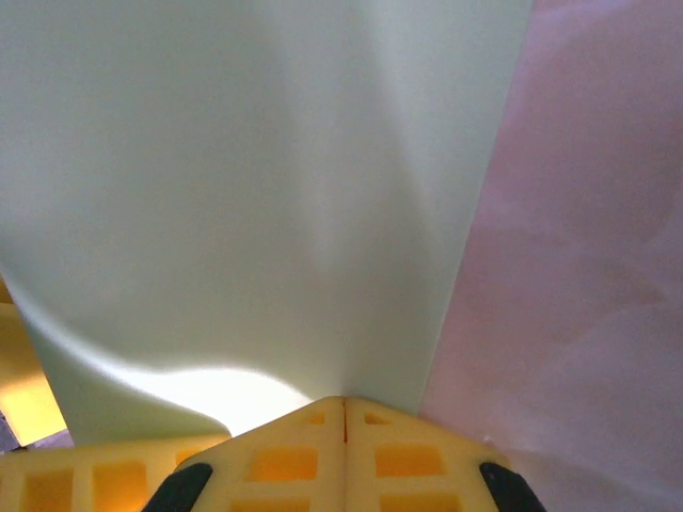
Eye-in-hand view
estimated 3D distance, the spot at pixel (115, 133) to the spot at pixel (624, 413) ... 0.094 metres
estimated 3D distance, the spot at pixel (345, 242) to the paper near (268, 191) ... 0.016 metres
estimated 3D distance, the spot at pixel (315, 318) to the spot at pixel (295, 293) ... 0.006 metres
